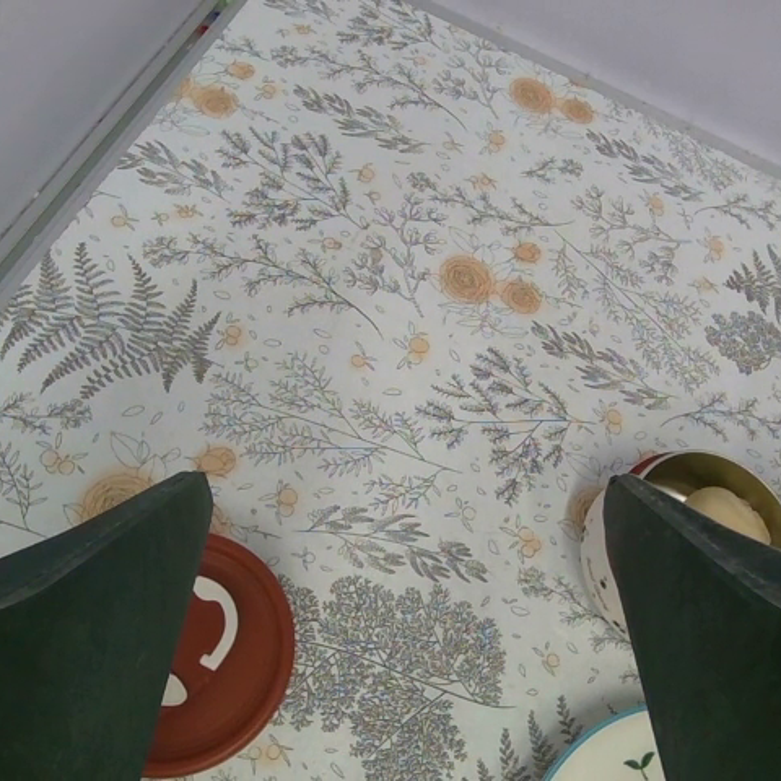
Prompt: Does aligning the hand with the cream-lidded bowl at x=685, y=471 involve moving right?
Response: yep

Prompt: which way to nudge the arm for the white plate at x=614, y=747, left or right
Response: right

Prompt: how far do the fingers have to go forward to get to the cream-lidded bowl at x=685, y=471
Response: 14.9 cm

